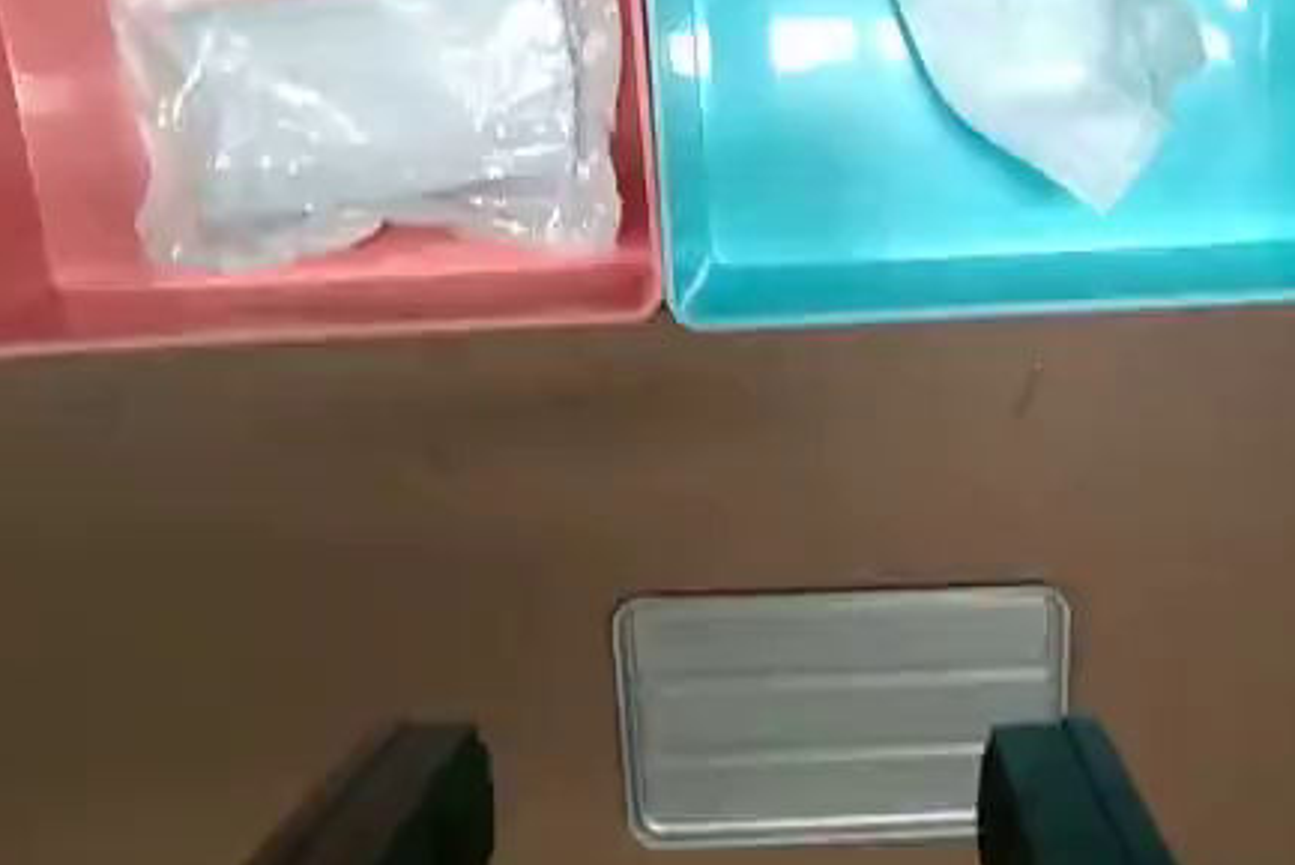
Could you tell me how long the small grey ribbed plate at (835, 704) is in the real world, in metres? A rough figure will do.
0.24 m
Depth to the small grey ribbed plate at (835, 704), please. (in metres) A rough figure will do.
0.62 m
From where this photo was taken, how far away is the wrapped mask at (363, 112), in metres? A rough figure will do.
0.53 m
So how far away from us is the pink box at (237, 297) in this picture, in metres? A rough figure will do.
0.55 m
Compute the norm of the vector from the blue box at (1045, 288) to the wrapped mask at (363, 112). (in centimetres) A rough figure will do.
32 cm
